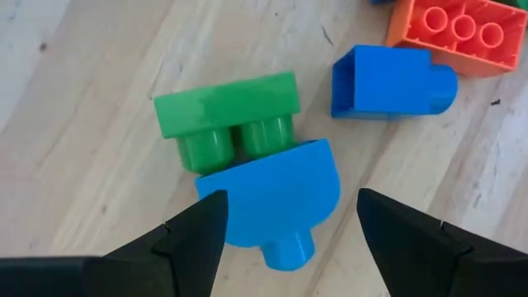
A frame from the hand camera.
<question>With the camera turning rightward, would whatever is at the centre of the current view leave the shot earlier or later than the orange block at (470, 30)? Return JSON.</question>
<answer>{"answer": "earlier"}</answer>
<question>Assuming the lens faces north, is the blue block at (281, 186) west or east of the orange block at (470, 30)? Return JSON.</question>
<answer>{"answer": "west"}</answer>
